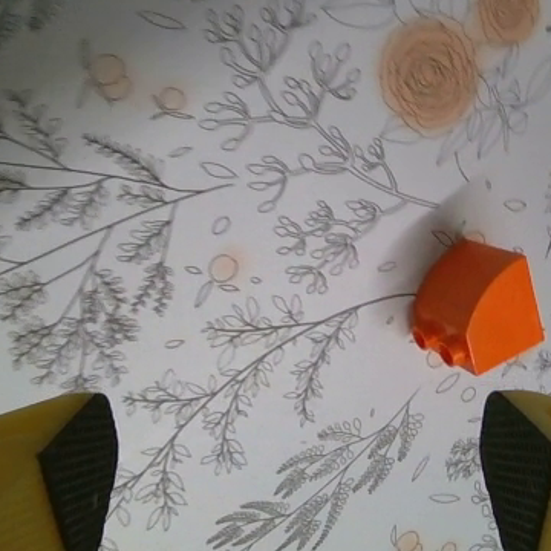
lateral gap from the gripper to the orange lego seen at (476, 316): 0.057 meters to the right
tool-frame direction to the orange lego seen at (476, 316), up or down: down
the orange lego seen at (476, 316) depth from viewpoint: 0.186 meters
